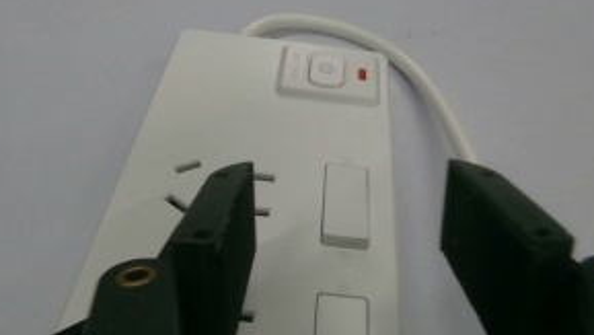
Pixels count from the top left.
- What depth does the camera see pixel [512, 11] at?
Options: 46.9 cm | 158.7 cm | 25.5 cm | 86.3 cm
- 25.5 cm
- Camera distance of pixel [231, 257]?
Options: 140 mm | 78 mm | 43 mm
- 78 mm
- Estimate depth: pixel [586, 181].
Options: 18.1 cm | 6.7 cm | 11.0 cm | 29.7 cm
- 18.1 cm
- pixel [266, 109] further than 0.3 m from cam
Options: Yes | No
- No
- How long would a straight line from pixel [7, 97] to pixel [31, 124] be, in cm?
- 2.0 cm
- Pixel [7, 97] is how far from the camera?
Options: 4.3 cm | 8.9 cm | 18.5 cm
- 18.5 cm
